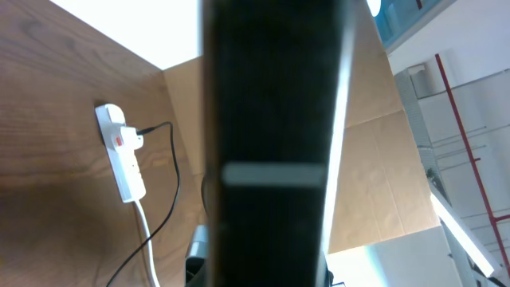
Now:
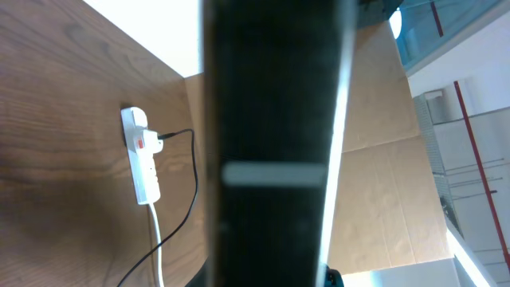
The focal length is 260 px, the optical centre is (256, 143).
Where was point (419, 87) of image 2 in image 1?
[400, 63]
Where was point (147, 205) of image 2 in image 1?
[133, 202]
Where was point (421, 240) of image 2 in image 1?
[408, 212]
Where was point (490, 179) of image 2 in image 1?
[474, 148]
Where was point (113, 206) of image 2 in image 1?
[96, 206]
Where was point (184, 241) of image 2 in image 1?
[176, 235]
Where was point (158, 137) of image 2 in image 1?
[137, 133]
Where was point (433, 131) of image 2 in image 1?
[418, 106]
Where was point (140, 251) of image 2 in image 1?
[129, 248]
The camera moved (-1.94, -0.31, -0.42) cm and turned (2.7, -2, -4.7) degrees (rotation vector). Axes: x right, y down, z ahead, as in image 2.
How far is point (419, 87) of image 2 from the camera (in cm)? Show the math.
In image 1: (400, 63)
Lens distortion: small
With the camera's turn undone = (400, 63) rotated by (-2.7, 2, 4.7) degrees = (416, 87)
Disparity in x = 416 - 419 = -3 px, too small to triangulate
Depth by eye ≈ 259.8 cm
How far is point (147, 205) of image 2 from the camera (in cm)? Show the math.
In image 1: (133, 202)
Lens distortion: small
With the camera's turn undone = (133, 202) rotated by (-2.7, 2, 4.7) degrees = (138, 204)
Disparity in x = 138 - 147 = -9 px, too small to triangulate
Depth by eye ≈ 57.0 cm
